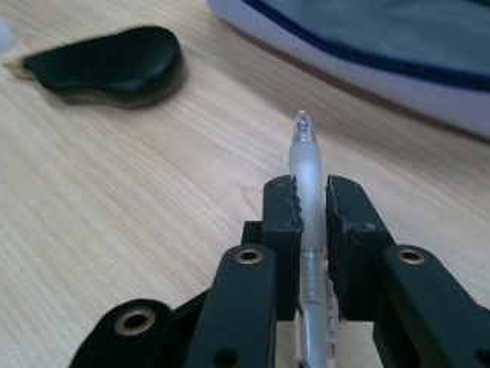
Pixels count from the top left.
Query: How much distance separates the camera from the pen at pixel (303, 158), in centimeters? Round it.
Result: 11 centimeters
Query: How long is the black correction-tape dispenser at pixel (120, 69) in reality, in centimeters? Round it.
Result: 7 centimeters
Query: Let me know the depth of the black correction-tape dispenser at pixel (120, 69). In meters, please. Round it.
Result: 0.16 meters
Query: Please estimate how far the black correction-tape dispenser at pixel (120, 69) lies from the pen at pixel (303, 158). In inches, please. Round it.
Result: 4 inches
